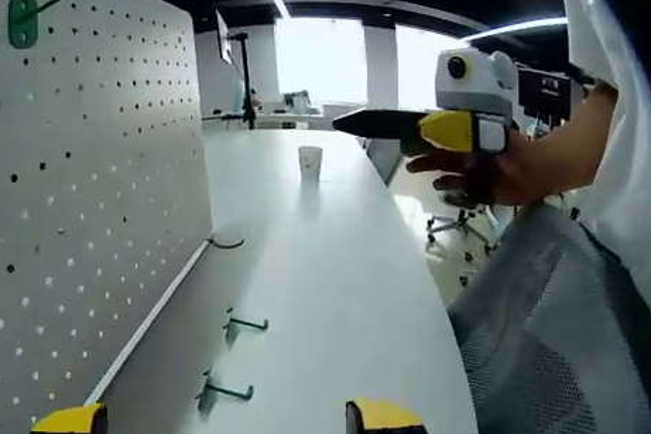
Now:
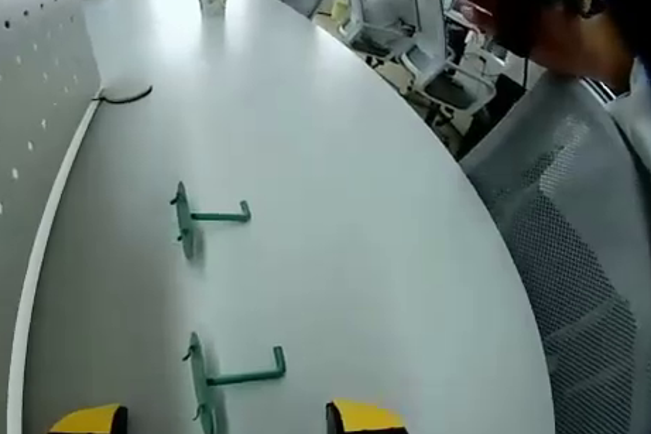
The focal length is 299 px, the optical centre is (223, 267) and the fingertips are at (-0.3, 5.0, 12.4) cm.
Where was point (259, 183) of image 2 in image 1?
[287, 311]
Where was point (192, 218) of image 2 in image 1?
[234, 321]
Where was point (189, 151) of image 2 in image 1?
[250, 288]
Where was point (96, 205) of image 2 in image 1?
[177, 318]
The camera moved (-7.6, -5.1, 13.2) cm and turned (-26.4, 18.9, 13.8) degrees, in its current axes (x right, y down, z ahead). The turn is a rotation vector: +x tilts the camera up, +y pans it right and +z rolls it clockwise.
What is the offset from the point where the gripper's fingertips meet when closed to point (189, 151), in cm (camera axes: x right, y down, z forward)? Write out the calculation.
In image 1: (250, 288)
Lens distortion: small
With the camera's turn undone = (250, 288) rotated by (26.4, -18.9, -13.8) degrees = (134, 148)
Parallax in x = 134 - 189 = -55 px
Pixels from centre = 134 - 223 = -89 px
Depth = (focal length * move right - pixels from centre * move ahead) / parallax = (299 * (-7.6) - (-89) * 13.2) / (-55) = (-2272.4 - (-1174.8)) / (-55) = -1097.6 / (-55) = 20.0 cm
Right of the camera ≈ -2.4 cm
Down from the camera ≈ -8.2 cm
From the fingertips = (right, down, depth) - fingertips = (-2.4, -8.2, 20.0) - (-0.3, 5.0, 12.4) = (-2.1, -13.2, 7.6) cm
Between the fingers? no
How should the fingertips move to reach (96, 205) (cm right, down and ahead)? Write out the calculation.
In image 1: (177, 318)
Lens distortion: too large to triangulate
Estimated depth ≈ 18.1 cm
Right of the camera ≈ -8.3 cm
Down from the camera ≈ -4.1 cm
From the fingertips = (right, down, depth) - fingertips = (-8.3, -4.1, 18.1) - (-0.3, 5.0, 12.4) = (-8.0, -9.1, 5.7) cm
Between the fingers? no
